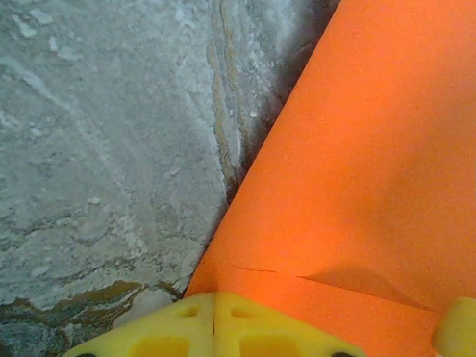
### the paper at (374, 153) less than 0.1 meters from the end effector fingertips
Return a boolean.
True

